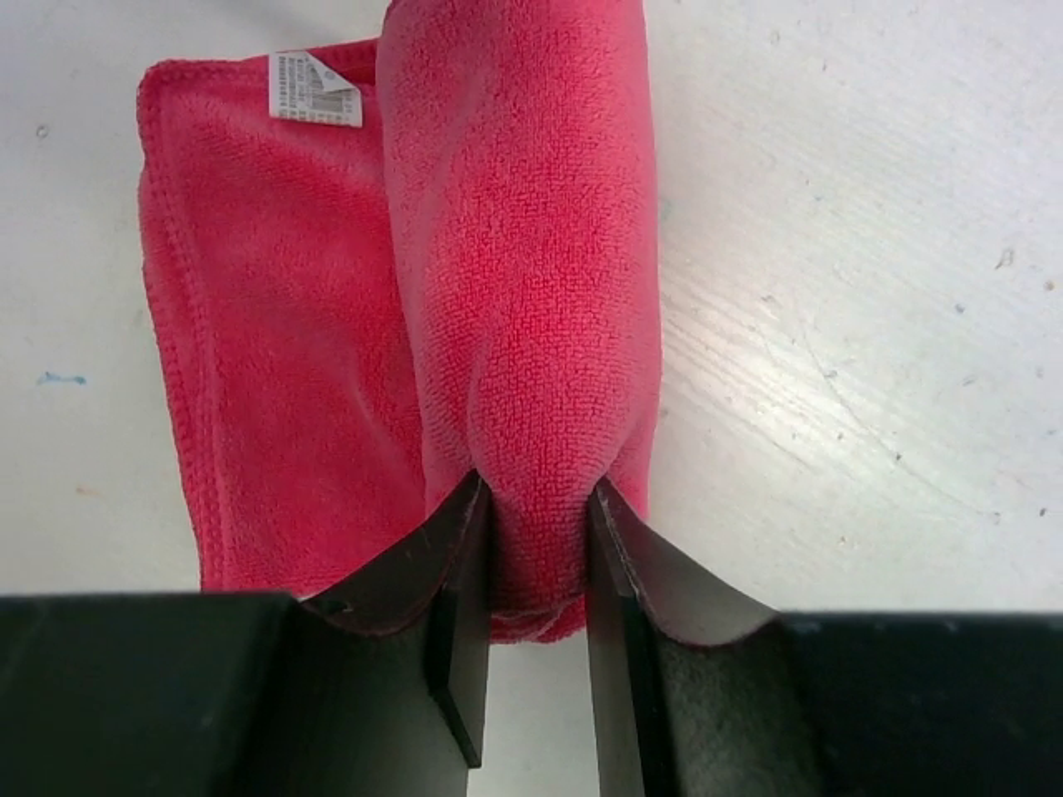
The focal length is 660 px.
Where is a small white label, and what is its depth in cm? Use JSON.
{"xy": [308, 92], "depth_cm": 18.1}
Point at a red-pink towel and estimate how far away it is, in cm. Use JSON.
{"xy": [407, 299], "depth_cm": 15.4}
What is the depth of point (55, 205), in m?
0.207
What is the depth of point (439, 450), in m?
0.147
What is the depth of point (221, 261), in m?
0.188
